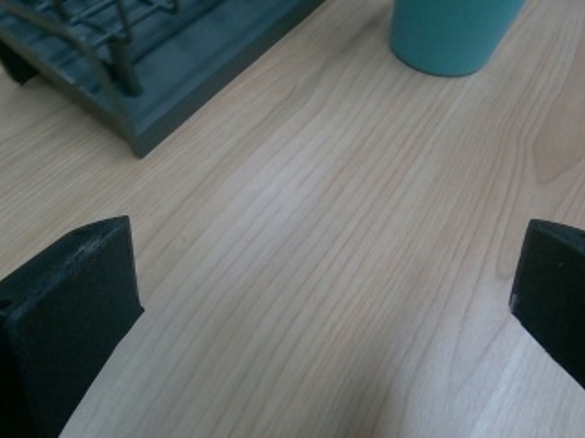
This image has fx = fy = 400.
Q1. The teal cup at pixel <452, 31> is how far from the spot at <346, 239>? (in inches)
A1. ~4.8 inches

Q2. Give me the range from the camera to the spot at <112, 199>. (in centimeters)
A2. ~17.2 centimeters

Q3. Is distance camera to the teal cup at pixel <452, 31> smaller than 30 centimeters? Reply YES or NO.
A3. YES

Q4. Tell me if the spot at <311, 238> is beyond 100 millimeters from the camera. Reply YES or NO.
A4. YES

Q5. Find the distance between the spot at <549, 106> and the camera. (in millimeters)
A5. ~210 millimeters

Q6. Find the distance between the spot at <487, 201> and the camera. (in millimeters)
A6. ~176 millimeters

